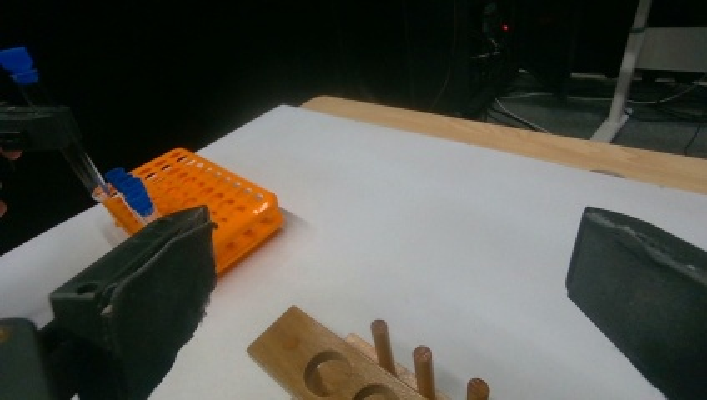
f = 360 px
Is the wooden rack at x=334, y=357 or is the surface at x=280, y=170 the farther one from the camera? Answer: the surface at x=280, y=170
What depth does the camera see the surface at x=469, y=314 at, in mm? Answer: 278 mm
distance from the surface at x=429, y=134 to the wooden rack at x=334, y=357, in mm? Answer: 424 mm
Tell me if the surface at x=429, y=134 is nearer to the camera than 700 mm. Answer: yes
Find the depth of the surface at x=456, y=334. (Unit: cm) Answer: 26.7 cm
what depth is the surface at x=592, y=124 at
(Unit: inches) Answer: 62.3 in
